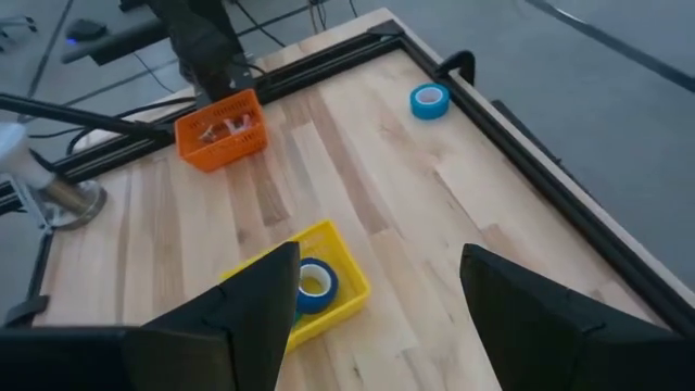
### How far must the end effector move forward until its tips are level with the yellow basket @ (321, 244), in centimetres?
About 30.5 centimetres

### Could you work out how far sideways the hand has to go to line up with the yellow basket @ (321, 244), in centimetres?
Left: 4.4 centimetres

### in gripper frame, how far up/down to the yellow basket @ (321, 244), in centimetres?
Down: 16.0 centimetres

